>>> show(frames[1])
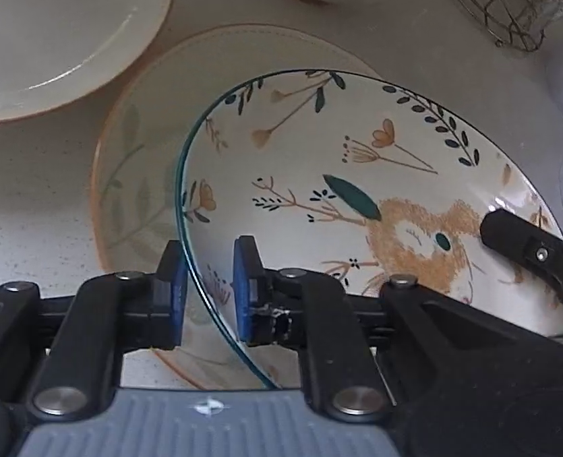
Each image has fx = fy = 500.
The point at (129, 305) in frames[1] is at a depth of 10.0cm.
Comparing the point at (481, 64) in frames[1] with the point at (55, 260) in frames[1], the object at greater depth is the point at (481, 64) in frames[1].
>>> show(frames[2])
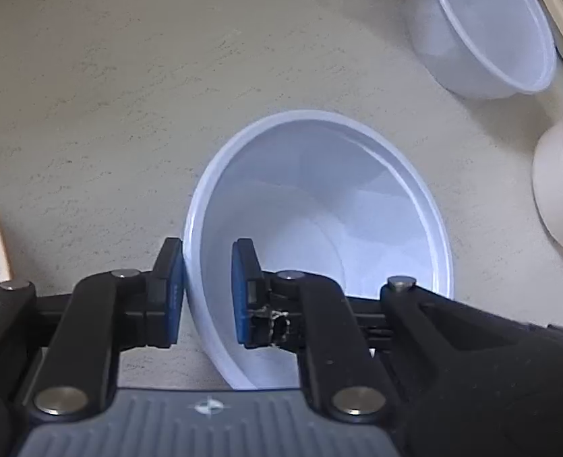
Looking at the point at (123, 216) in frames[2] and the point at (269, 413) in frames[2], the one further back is the point at (123, 216) in frames[2].
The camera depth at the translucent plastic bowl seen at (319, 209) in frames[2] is 21.3cm.
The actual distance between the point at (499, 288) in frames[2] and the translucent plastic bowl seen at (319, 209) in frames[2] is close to 15.0cm.
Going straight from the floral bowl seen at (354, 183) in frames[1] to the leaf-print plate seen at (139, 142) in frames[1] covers 9.6cm.
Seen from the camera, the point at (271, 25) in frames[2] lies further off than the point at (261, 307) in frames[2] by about 13.8cm.
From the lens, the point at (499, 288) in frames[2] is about 29.1cm away.
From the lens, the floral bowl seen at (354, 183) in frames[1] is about 22.4cm away.
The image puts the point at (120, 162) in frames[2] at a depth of 20.1cm.
